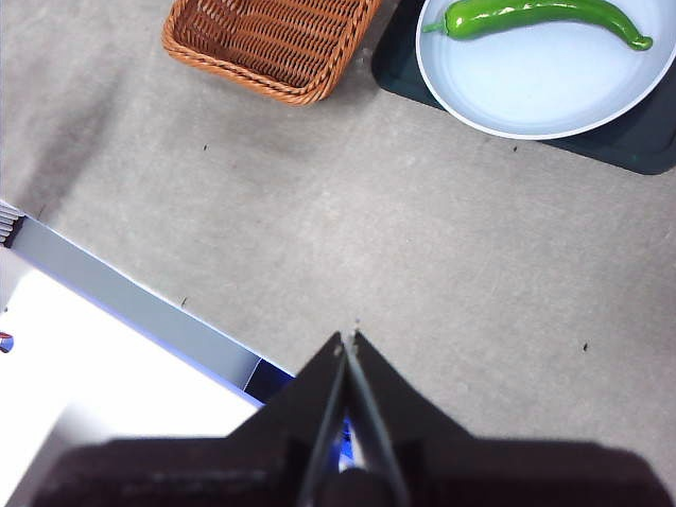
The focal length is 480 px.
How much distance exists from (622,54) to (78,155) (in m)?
0.550

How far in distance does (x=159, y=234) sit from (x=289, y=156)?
0.511 feet

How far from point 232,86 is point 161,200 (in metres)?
0.140

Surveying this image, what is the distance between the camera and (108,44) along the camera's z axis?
1.880ft

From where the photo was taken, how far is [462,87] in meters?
0.414

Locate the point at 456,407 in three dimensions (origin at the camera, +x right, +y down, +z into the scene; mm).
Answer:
(92, 119, 368)

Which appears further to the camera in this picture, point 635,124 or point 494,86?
point 494,86

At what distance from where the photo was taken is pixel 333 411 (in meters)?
0.099

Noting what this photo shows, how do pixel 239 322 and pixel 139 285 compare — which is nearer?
pixel 239 322

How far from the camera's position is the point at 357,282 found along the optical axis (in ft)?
1.362

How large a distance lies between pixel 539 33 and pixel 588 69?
0.053 meters

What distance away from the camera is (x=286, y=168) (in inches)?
18.20

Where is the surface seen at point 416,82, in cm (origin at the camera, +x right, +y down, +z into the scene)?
(7.1, -15.6, 43.4)

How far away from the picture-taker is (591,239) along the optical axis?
0.364 m

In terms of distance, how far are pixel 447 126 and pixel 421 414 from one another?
0.372 meters

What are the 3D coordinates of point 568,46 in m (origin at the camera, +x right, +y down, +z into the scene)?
(0.191, -0.172, 0.394)

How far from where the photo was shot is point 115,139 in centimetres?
53.8

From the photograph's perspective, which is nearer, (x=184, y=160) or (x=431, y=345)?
(x=431, y=345)

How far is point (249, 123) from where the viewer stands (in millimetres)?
486

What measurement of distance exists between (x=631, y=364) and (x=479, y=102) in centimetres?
23.6

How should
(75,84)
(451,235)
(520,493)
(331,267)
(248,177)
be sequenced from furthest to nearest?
(75,84) > (248,177) > (331,267) > (451,235) > (520,493)

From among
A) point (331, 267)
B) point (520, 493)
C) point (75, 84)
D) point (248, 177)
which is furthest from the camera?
point (75, 84)

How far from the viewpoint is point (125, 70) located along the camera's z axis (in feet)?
1.822
